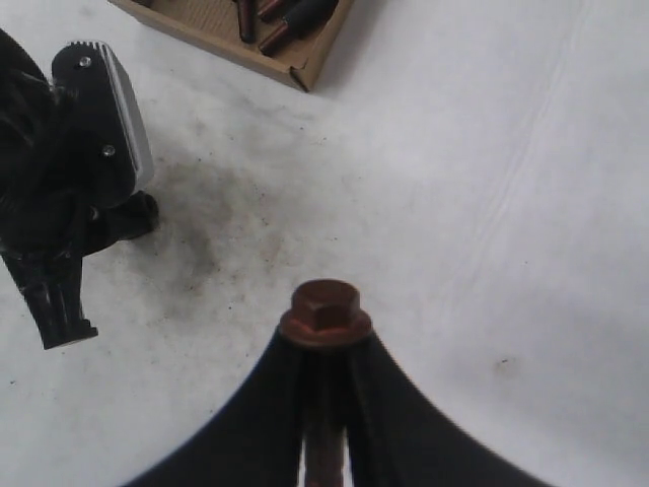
Query: depth of the surface at (292,139)
(Unit: metres)
Result: The scene depth at the surface at (292,139) is 0.345m.
Query: What's the distance from my viewpoint to the surface at (365,194) (metres)?
Result: The depth of the surface at (365,194) is 0.329m.
Query: Distance of the surface at (343,59) from the lens (metres)?
Result: The surface at (343,59) has a depth from the camera of 0.342m.
Query: What's the spatial distance between the surface at (65,223) and the surface at (292,139) (metres)?
Result: The real-world distance between the surface at (65,223) and the surface at (292,139) is approximately 0.159m.
Query: From where the camera sits, does the surface at (449,408) lie nearer than the surface at (65,223)?
Result: No.
Query: Which is further into the scene, the surface at (158,68) or the surface at (237,441)?
Result: Of the surface at (158,68) and the surface at (237,441), the one sitting further away is the surface at (158,68).
Query: Any idea how far the surface at (158,68) is from the surface at (449,408) (metres)?
Result: Between the surface at (158,68) and the surface at (449,408), the distance is 0.311m.
Query: Straight-line distance, the surface at (343,59) to the surface at (237,441) (metres)?
Result: The segment joining the surface at (343,59) and the surface at (237,441) has a length of 0.308m.
